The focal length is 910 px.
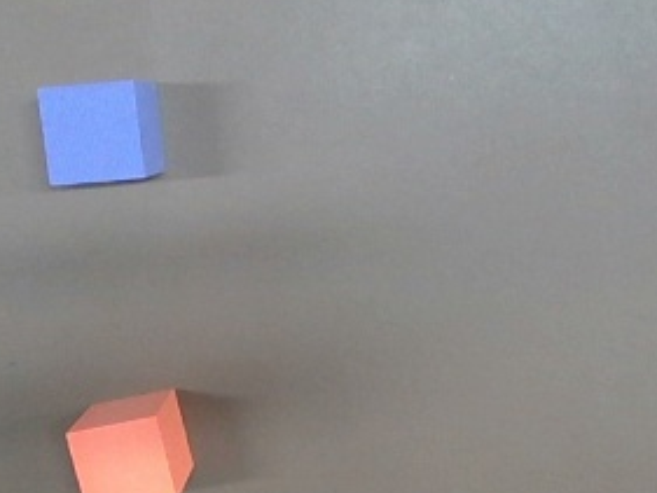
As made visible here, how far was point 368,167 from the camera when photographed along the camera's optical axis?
1.993 ft

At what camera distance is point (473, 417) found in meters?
0.636

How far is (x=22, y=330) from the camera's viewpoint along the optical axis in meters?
0.638

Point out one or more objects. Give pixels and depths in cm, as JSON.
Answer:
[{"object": "orange block", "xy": [129, 454], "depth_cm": 58.5}]

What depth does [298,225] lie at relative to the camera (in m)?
0.616

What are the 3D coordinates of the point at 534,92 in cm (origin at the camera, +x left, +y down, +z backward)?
(-13.5, -10.1, -59.4)

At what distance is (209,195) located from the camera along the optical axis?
2.018ft

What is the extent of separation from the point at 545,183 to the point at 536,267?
0.058 m

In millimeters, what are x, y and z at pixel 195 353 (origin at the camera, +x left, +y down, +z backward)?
(93, 76, -636)

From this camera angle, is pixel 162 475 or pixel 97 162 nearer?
pixel 97 162

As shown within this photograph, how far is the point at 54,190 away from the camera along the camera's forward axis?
0.619 metres

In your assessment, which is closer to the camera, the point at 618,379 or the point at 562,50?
the point at 562,50

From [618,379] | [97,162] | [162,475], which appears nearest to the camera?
[97,162]

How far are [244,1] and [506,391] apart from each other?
1.046ft

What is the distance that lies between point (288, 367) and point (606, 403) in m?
0.225

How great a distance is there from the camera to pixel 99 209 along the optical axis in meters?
0.620

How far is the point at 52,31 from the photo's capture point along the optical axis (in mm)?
600

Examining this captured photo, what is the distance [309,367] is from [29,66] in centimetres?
27.8
